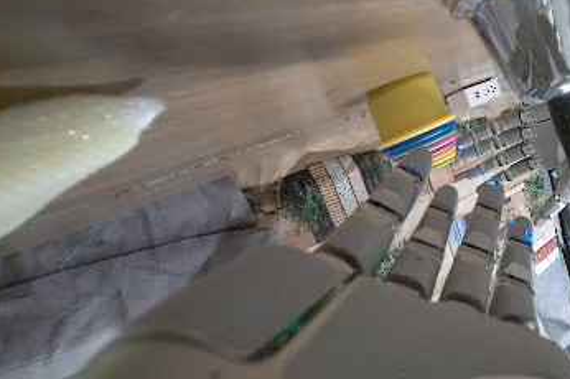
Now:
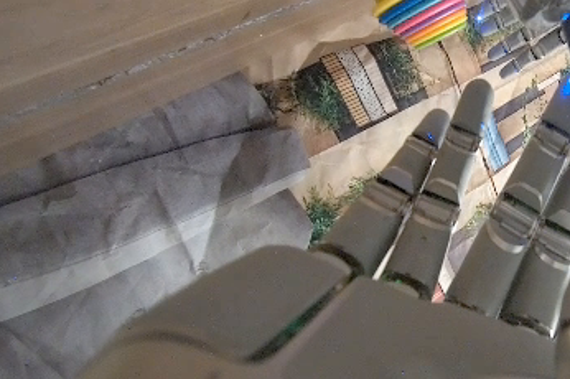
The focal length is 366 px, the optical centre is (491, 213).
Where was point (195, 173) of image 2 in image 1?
[163, 273]
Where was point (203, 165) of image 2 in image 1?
[174, 264]
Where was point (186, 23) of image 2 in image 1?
[215, 151]
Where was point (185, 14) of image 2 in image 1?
[219, 145]
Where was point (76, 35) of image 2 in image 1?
[131, 166]
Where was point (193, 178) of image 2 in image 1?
[161, 278]
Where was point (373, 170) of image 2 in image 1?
hidden
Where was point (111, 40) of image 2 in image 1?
[152, 166]
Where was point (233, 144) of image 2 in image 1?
[209, 244]
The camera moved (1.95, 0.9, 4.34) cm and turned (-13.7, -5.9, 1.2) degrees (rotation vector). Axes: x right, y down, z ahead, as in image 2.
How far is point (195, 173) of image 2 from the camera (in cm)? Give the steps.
Same point in image 1: (163, 273)
Lens distortion: small
Without the rotation = (163, 273) rotated by (13.7, 5.9, -1.2) degrees = (229, 189)
Parallax in x = 229 - 195 = 34 px
Pixels from centre = 229 - 491 = -262 px
Depth = (focal length × move right - pixels from centre × move ahead) / parallax = (366 × 1.95 - (-262) × 4.34) / 34 = (713.7 - (-1137.08)) / 34 = 1850.78 / 34 = 54.4 cm
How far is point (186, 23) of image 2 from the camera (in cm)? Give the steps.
Same point in image 1: (215, 151)
Lens distortion: small, but non-square pixels can throw off triangulation
Depth ≈ 26.2 cm
